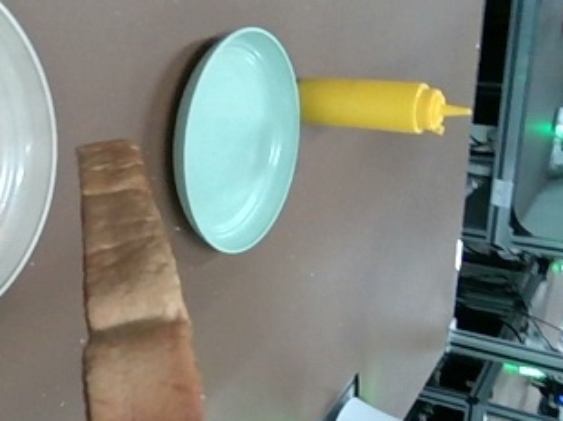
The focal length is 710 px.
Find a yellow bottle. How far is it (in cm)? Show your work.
Pixel: (393, 106)
Endpoints: (382, 130), (385, 81)
Size in the image = sqrt((385 - 382)^2 + (130 - 81)^2) = 49 px
Physical size ≈ 4.7 cm
Depth = focal length * physical size / size in the image = 710 * 4.7 / 49 = 68.1 cm
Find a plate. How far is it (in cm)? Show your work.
Pixel: (235, 138)
Endpoints: (237, 31), (237, 253)
Size in the image = 253 - 31 = 222 px
Physical size ≈ 19.7 cm
Depth = focal length * physical size / size in the image = 710 * 19.7 / 222 = 63.0 cm
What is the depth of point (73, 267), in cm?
50.6
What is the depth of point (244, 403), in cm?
79.1
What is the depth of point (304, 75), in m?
0.76
